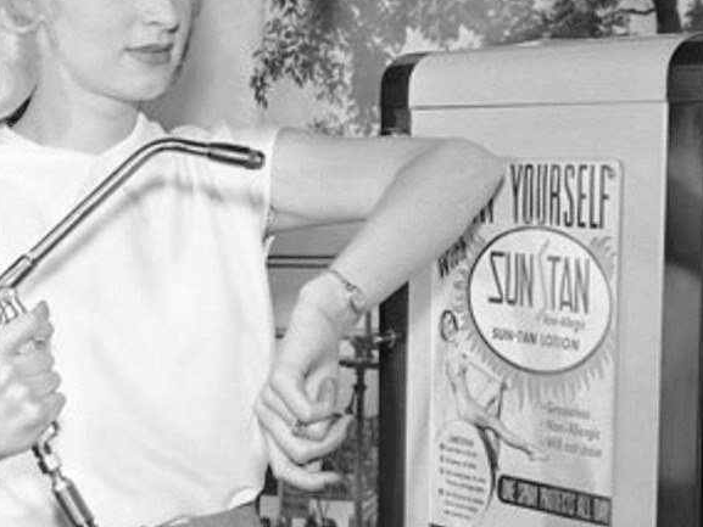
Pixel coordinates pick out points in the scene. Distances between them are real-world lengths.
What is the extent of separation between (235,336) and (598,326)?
34 centimetres

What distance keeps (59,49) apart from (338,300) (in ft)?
1.19

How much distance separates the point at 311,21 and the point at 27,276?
1.15m

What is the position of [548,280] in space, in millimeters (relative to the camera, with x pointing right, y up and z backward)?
(193, -17, -1961)

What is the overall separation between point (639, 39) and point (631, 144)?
0.10m

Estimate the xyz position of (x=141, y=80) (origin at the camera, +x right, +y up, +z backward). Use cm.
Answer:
(-19, 17, -183)

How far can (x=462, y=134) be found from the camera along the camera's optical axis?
2.07 meters

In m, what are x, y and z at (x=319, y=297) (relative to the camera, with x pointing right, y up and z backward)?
(-0.03, -0.03, -1.71)

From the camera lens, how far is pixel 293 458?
1620 millimetres

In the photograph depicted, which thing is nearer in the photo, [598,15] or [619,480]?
[619,480]

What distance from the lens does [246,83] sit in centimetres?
291

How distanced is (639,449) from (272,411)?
397 mm

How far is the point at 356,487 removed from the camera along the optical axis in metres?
2.87

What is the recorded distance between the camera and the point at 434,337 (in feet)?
6.98

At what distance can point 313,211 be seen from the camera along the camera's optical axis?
6.32ft

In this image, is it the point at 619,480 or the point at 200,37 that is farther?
the point at 200,37

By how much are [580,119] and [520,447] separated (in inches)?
13.4

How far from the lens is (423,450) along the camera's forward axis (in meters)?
2.15

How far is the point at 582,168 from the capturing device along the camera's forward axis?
74.8 inches

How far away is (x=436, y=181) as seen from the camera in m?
1.86

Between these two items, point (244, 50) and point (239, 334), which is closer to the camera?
point (239, 334)
